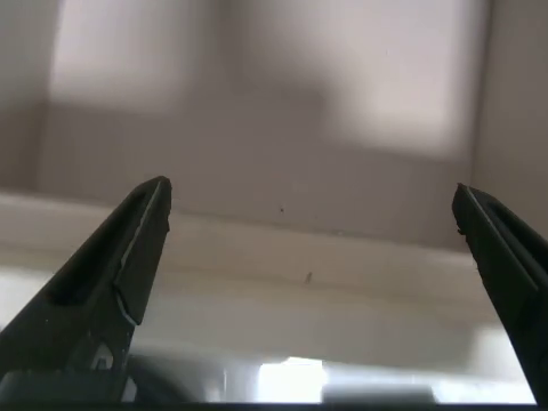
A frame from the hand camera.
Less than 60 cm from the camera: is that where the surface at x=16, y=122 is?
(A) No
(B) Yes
B
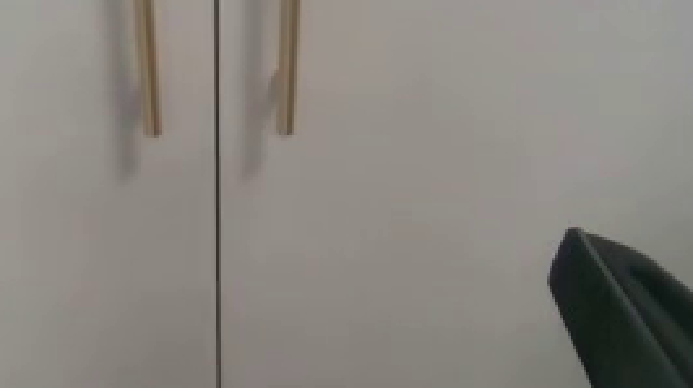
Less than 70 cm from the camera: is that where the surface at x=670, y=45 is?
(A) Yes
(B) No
A
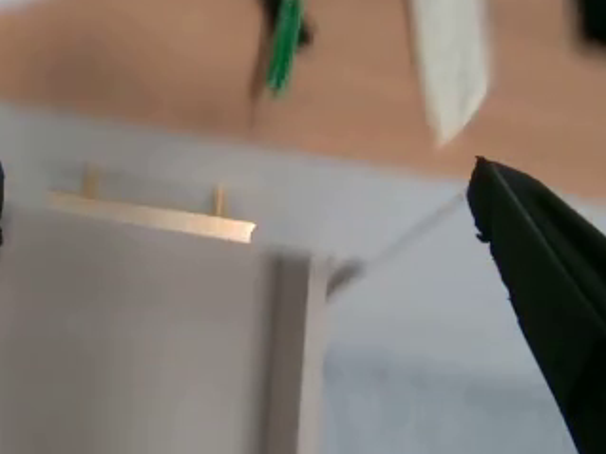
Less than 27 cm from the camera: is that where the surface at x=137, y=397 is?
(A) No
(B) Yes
A
